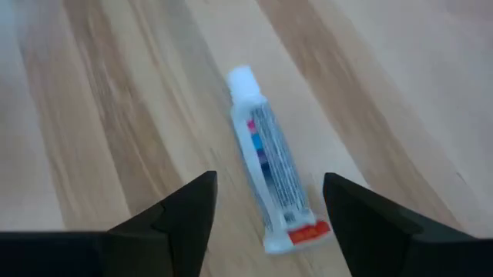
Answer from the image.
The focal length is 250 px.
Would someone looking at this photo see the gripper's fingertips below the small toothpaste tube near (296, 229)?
no
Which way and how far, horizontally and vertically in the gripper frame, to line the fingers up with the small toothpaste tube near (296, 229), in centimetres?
1.5 centimetres to the right; 3.0 centimetres down
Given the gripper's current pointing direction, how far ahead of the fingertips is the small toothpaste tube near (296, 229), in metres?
0.005 metres
